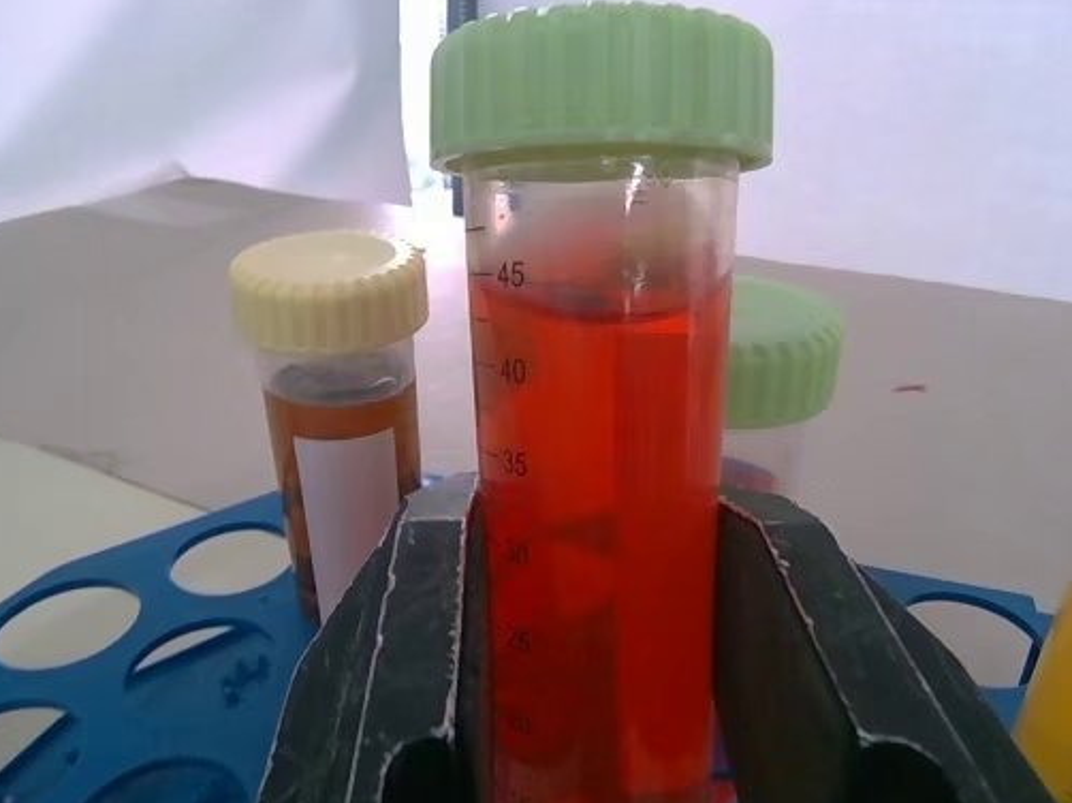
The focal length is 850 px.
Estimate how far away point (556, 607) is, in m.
0.082
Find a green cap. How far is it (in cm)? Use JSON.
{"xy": [566, 77], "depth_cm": 6.9}
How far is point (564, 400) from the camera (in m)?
0.077
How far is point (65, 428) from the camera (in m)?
0.350
